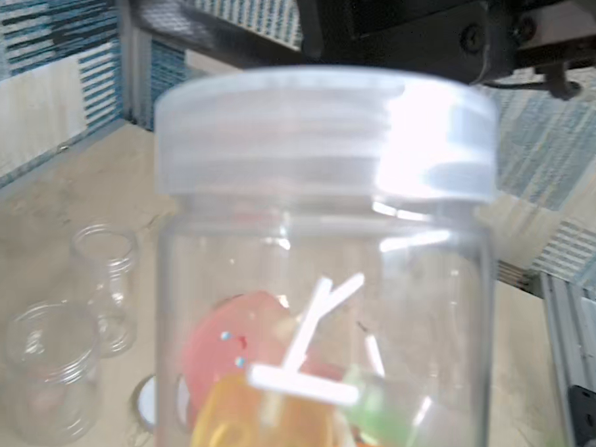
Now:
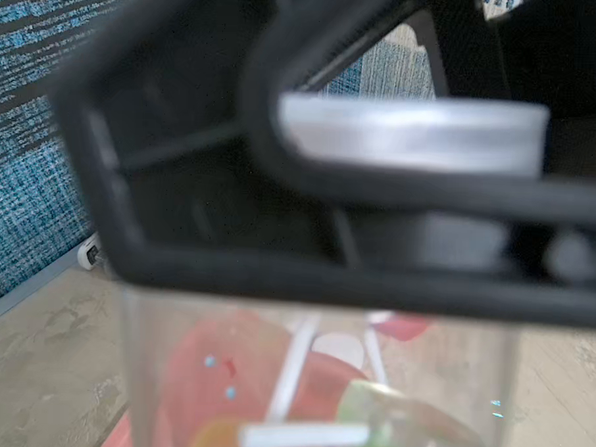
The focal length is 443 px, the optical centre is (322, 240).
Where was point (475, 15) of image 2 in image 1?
moved
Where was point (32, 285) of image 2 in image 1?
out of view
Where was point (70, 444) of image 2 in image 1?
out of view
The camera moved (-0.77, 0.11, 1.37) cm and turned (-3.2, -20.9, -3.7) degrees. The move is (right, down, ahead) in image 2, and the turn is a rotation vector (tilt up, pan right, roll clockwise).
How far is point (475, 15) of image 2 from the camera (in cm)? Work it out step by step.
Match in image 1: it moved, so can't triangulate
Estimated depth ≈ 10.2 cm
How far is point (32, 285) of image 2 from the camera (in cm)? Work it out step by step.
Match in image 1: out of view, so can't triangulate
Estimated depth ≈ 47.9 cm
